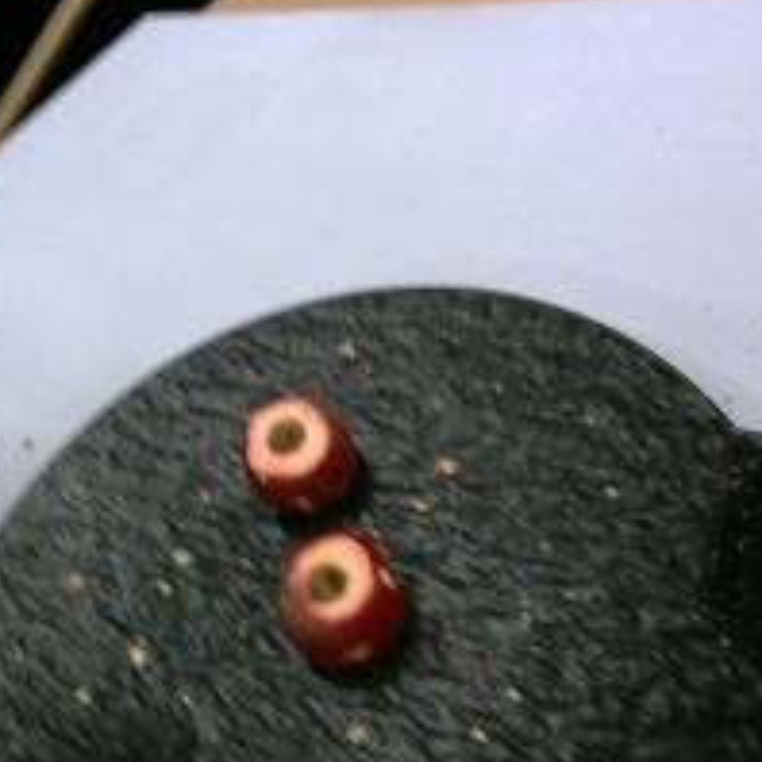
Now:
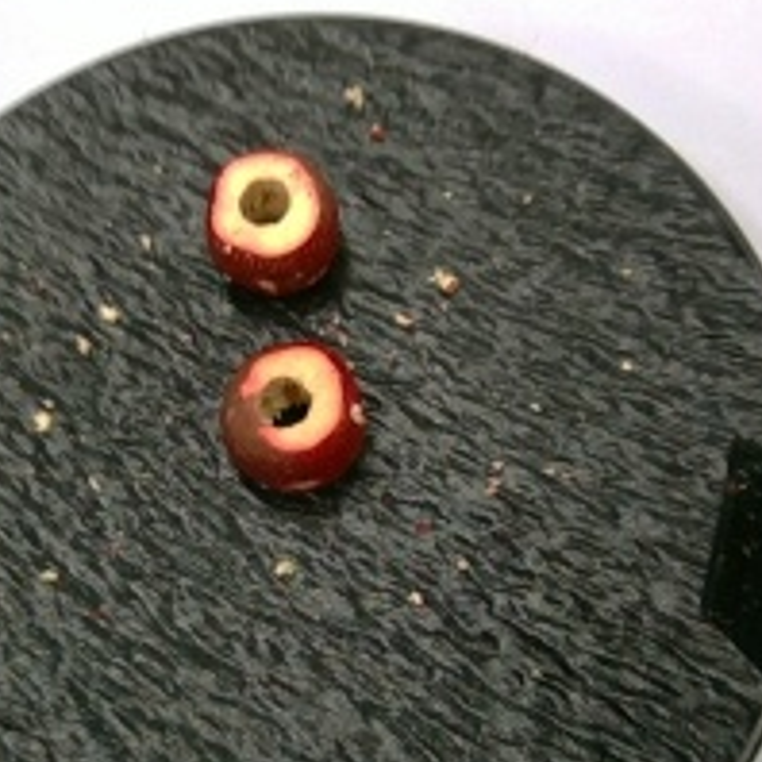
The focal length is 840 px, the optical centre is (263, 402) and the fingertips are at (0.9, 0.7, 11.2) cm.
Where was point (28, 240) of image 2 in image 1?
[113, 516]
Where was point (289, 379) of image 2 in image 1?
[328, 565]
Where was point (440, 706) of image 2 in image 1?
out of view
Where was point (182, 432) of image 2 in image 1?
[255, 640]
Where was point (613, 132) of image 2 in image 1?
[551, 322]
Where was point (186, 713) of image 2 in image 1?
out of view
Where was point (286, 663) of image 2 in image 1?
out of view
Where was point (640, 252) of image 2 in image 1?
[598, 402]
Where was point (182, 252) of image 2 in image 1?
[236, 498]
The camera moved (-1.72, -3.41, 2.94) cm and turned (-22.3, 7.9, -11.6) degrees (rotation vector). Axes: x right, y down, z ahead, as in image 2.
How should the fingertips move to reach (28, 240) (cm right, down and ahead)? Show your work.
Same point in image 1: (113, 516)
Lens distortion: small
With the camera's turn undone = (113, 516) rotated by (22.3, -7.9, 11.6) degrees = (-5, 135)
Shift in y = 135 - 240 = -105 px
Pixels from centre = 135 - 402 = -267 px
Depth = (focal length * move down - pixels from centre * move ahead) / shift = (840 * (-3.41) - (-267) * 2.94) / (-105) = (-2864.4 - (-784.98)) / (-105) = -2079.42 / (-105) = 19.8 cm
Right of the camera = (x - centre x) * depth / focal length = (28 - 263) * 19.8 / 840 = -5.5 cm
Down from the camera = (y - centre y) * depth / focal length = (240 - 402) * 19.8 / 840 = -3.8 cm
From the fingertips = (right, down, depth) - fingertips = (-5.5, -3.8, 19.8) - (0.9, 0.7, 11.2) = (-6.4, -4.5, 8.6) cm
Between the fingers? no
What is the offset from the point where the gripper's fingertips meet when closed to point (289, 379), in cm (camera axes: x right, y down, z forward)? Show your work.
Same point in image 1: (328, 565)
Lens distortion: small
With the camera's turn undone = (328, 565) rotated by (22.3, -7.9, 11.6) degrees = (211, 233)
Shift in y = 233 - 379 = -146 px
Pixels from centre = 233 - 402 = -169 px
Depth = (focal length * move down - pixels from centre * move ahead) / shift = (840 * (-3.41) - (-169) * 2.94) / (-146) = (-2864.4 - (-496.86)) / (-146) = -2367.54 / (-146) = 16.2 cm
Right of the camera = (x - centre x) * depth / focal length = (289 - 263) * 16.2 / 840 = 0.5 cm
Down from the camera = (y - centre y) * depth / focal length = (379 - 402) * 16.2 / 840 = -0.4 cm
From the fingertips = (right, down, depth) - fingertips = (0.5, -0.4, 16.2) - (0.9, 0.7, 11.2) = (-0.4, -1.1, 5.0) cm
Between the fingers? no
